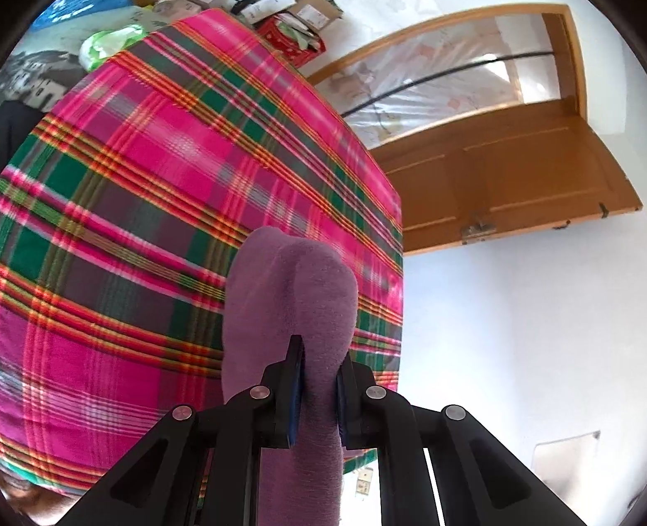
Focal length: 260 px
the depth at the spot at pixel (x=401, y=376)?

about 1481 millimetres

What's the z-distance of the spot at pixel (x=516, y=359) from the camera?

about 1095 millimetres

Depth of the spot at pixel (x=280, y=380) from the viewer?

about 98 millimetres

How far does the spot at pixel (x=305, y=431) lie from the point of view of this shot?

about 109 millimetres

Report the depth value at the spot at pixel (x=360, y=361).

about 509 millimetres

Checking: how far is the spot at pixel (x=281, y=183) from my camera right now?

about 415 millimetres

Work out how far the spot at pixel (x=280, y=380) is from the spot at pixel (x=401, y=376).

about 1623 millimetres

Range to the spot at pixel (x=496, y=120)?

about 1472 millimetres

